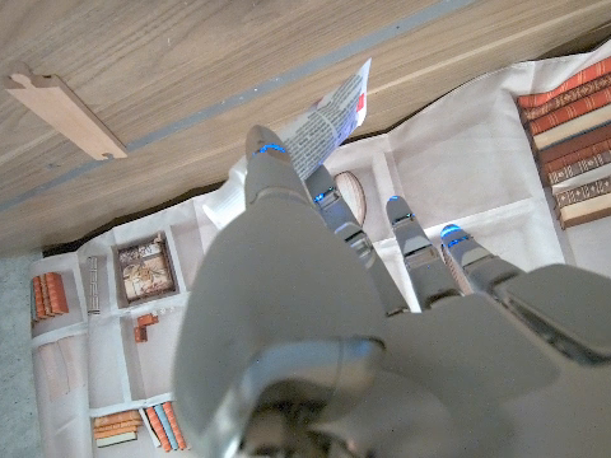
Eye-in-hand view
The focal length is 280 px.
- What's the depth to point <145, 247>? Answer in centimetres.
- 68.0 cm.
- Which has the larger distance to the camera, point <4, 327> or point <317, 71>?
- Point <4, 327>.
- delta depth point <74, 430> vs point <61, 186>? Answer in centimetres.
- 23.5 cm.
- Compute the depth of point <133, 166> in camera coordinates. Answer in centimetres.
- 46.9 cm.
- What's the z-distance of point <139, 205> from the camera? Answer in centimetres.
- 66.2 cm.
- Distance from point <4, 327> to point <139, 205>? Answer in centimetres.
- 56.6 cm.
